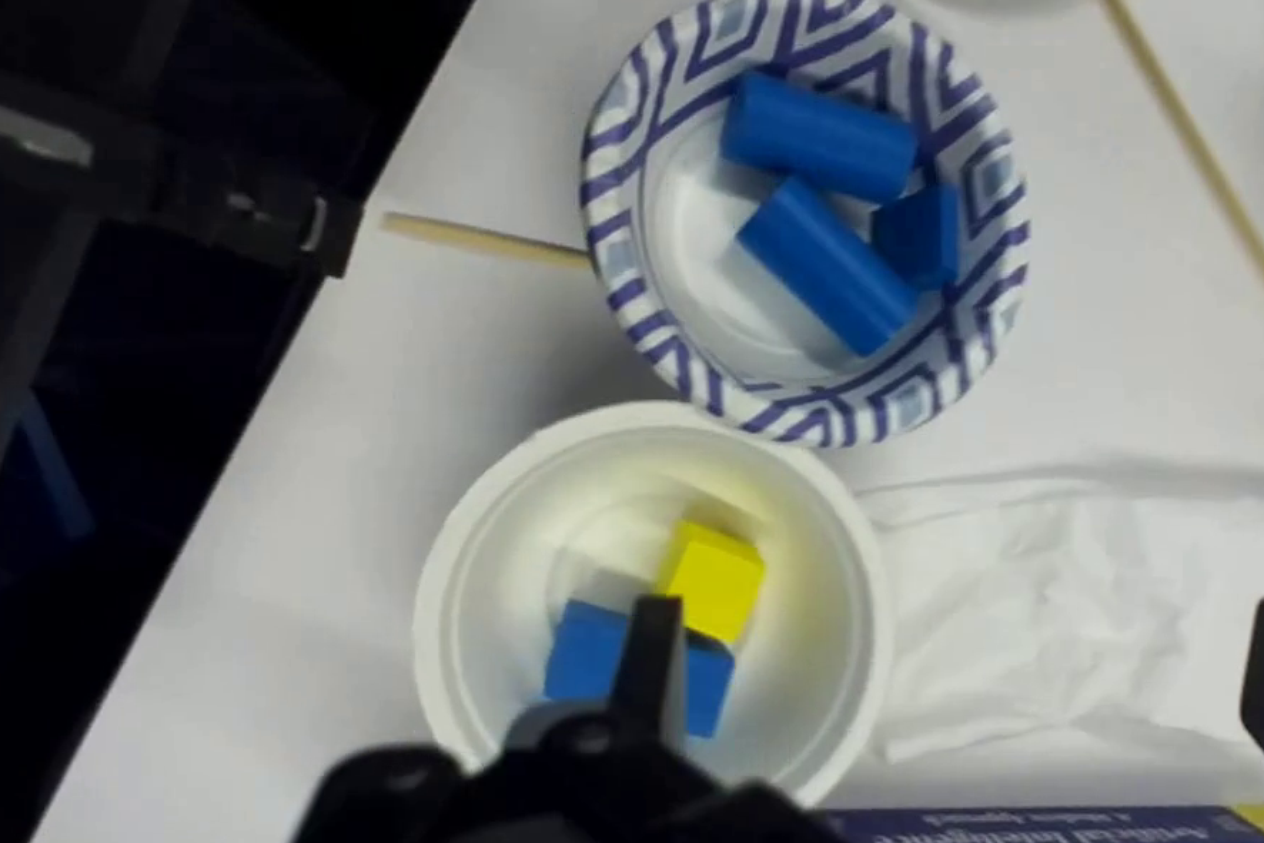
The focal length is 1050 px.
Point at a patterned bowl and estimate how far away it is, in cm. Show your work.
Position in the image: (735, 344)
Opposite edges: (585, 223), (1027, 223)
Span in pixels = 1027 - 585 = 442 px
True span ≈ 15.1 cm
Distance = focal length · true span / span in pixels = 1050 · 15.1 / 442 = 35.9 cm
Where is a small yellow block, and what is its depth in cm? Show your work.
Position in the image: (709, 575)
Opposite edges: (692, 629), (727, 536)
Span in pixels = √((727 - 692)² + (629 - 536)²) = 99 px
True span ≈ 3.7 cm
Distance = focal length · true span / span in pixels = 1050 · 3.7 / 99 = 39.2 cm
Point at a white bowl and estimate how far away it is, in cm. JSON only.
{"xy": [558, 529], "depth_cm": 37.8}
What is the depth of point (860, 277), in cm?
35.8
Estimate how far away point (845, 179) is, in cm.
36.5
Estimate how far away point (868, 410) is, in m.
0.345
